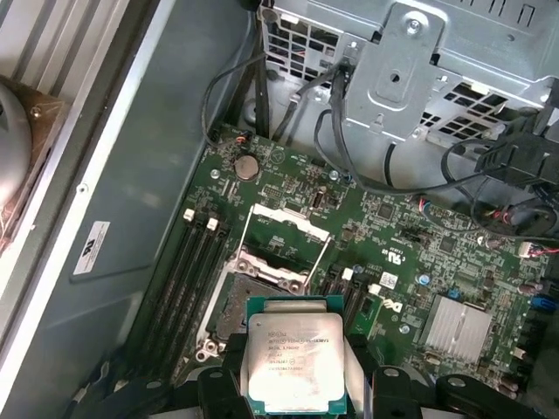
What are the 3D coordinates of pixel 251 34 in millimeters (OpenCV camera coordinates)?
(-22, -155, 299)

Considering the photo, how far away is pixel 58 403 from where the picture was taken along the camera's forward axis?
0.22 m

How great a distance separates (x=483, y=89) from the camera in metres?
0.22

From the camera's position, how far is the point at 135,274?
258 millimetres

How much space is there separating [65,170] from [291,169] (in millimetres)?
182

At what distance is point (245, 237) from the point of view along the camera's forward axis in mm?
292

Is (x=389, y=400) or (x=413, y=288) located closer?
(x=389, y=400)

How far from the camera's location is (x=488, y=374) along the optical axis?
0.925ft

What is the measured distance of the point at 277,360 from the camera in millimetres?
155

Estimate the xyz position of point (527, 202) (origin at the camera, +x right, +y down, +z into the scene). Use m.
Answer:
(0.199, -0.009, 0.273)

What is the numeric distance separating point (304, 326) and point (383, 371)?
53 mm

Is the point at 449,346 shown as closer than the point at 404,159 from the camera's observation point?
Yes

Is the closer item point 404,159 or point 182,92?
point 182,92

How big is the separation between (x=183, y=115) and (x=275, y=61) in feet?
0.35

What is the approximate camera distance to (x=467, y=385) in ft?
0.34

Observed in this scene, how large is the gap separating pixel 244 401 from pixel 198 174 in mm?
226

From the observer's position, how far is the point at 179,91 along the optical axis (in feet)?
0.70

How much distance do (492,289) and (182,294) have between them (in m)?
0.26

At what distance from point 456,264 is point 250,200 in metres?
0.18

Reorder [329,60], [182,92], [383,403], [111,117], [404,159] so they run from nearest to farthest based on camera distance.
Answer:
[383,403], [111,117], [182,92], [329,60], [404,159]

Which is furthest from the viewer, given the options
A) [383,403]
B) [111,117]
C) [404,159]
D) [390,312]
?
[404,159]

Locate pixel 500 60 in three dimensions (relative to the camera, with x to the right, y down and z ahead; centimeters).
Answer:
(14.1, -9.6, 21.5)

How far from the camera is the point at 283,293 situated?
285mm
